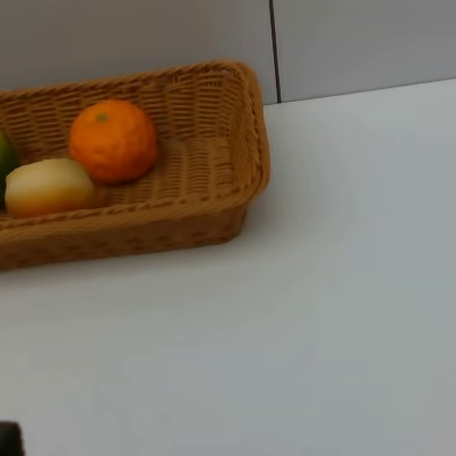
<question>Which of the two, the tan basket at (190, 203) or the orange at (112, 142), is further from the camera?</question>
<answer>The orange.</answer>
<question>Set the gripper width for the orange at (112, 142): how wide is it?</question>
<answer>Approx. 7.1 centimeters.</answer>
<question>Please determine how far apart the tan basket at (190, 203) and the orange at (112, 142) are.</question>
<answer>Approx. 12.0 centimeters.</answer>
